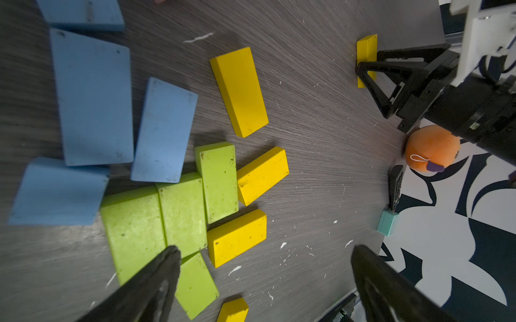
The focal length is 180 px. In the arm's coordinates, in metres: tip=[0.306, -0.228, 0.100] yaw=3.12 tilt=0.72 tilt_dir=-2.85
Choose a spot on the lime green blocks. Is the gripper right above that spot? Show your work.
Lime green blocks: pixel (181, 211)
Going straight down, the gripper lands at: (207, 202)
Offset right in the picture ≈ -0.021 m
Offset up in the picture ≈ 0.000 m
Picture right, in the arm's axes = (cos(yaw), sin(yaw)) = (cos(3.12), sin(3.12)) = (-1.000, 0.022)
Picture up, in the arm's axes = (-sin(yaw), cos(yaw)) = (-0.022, -1.000)
Move = offset right × picture right + offset up × picture up = -0.021 × (-1.000, 0.022) + 0.000 × (-0.022, -1.000) = (0.021, 0.000) m
Goal = tip + move = (0.306, -0.228) + (0.021, 0.000) = (0.327, -0.228) m
Length of the move = √(0.021² + 0.000²) = 0.021 m
Lined up (within 0.02 m)? 0.021 ≥ 0.02, so no
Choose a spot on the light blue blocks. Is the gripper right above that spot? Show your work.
Light blue blocks: pixel (94, 97)
Going straight down, the gripper lands at: (207, 202)
Offset right in the picture ≈ -0.055 m
Offset up in the picture ≈ 0.076 m
Picture right, in the arm's axes = (cos(yaw), sin(yaw)) = (cos(3.12), sin(3.12)) = (-1.000, 0.022)
Picture up, in the arm's axes = (-sin(yaw), cos(yaw)) = (-0.022, -1.000)
Move = offset right × picture right + offset up × picture up = -0.055 × (-1.000, 0.022) + 0.076 × (-0.022, -1.000) = (0.053, -0.077) m
Goal = tip + move = (0.306, -0.228) + (0.053, -0.077) = (0.359, -0.305) m
Length of the move = √(0.053² + (-0.077)²) = 0.093 m
Lined up (within 0.02 m)? 0.093 ≥ 0.02, so no
